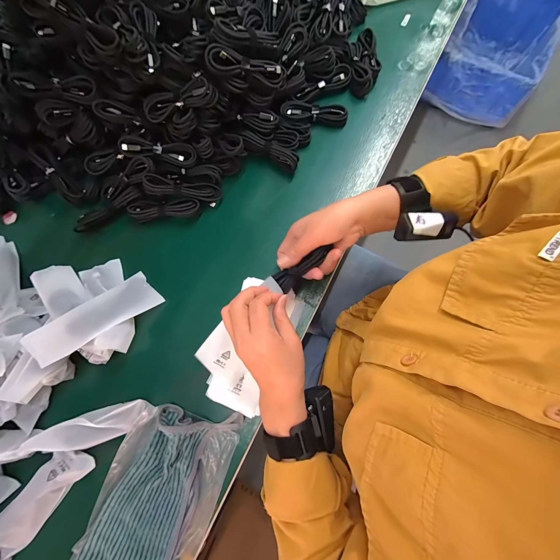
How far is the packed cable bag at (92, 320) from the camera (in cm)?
36.9
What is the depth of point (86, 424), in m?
0.336
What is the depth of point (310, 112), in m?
0.450
